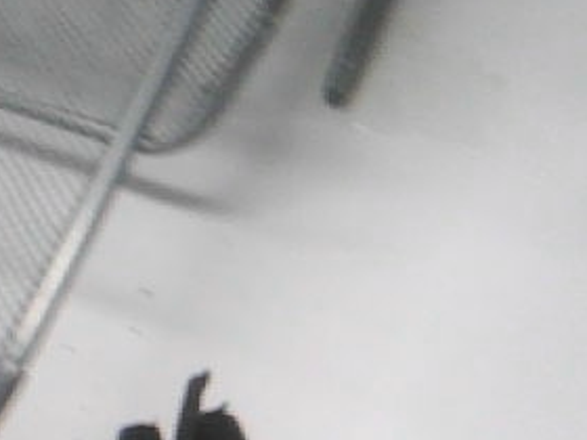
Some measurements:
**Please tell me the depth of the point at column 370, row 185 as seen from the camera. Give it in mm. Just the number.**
371

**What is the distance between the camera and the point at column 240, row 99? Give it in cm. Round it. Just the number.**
39

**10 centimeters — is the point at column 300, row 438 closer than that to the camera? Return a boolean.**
False

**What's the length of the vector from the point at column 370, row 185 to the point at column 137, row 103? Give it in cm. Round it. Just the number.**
13

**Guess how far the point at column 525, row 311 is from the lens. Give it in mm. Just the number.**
350

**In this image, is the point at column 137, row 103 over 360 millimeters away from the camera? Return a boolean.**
False

